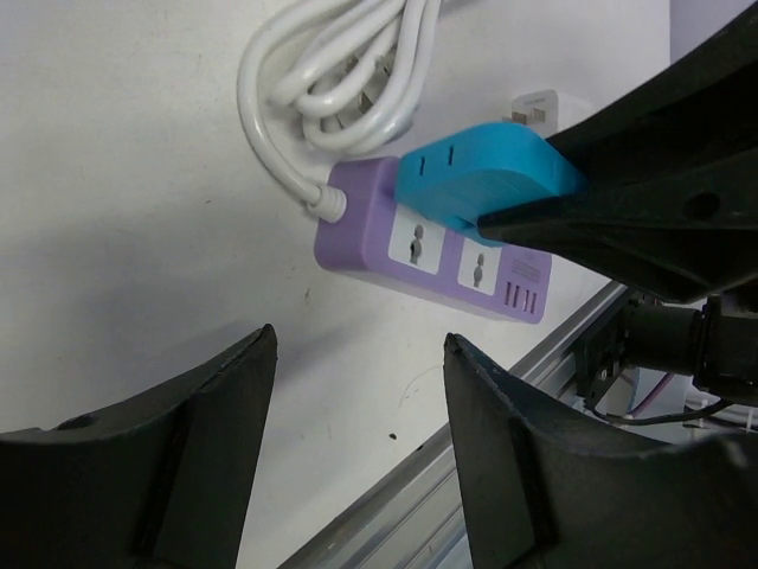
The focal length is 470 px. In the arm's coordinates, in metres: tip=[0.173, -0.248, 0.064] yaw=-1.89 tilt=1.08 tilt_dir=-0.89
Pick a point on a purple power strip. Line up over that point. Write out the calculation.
Purple power strip: pixel (357, 245)
Where the gripper would land: (267, 325)
Gap right in the picture ≈ 0.021 m
Gap up in the picture ≈ 0.032 m
Picture right, in the arm's axes = (cos(yaw), sin(yaw)) = (cos(-1.89), sin(-1.89)) = (-0.314, -0.949)
Picture up, in the arm's axes = (-sin(yaw), cos(yaw)) = (0.949, -0.314)
Move = gap right · picture right + gap up · picture up = 0.021 · (-0.314, -0.949) + 0.032 · (0.949, -0.314) = (0.024, -0.030) m
Target = tip + move = (0.173, -0.248) + (0.024, -0.030) = (0.197, -0.278) m
Length of the move = √(0.024² + (-0.030)²) = 0.038 m
Lined up to begin with (within 0.02 m)? 0.038 ≥ 0.02, so no
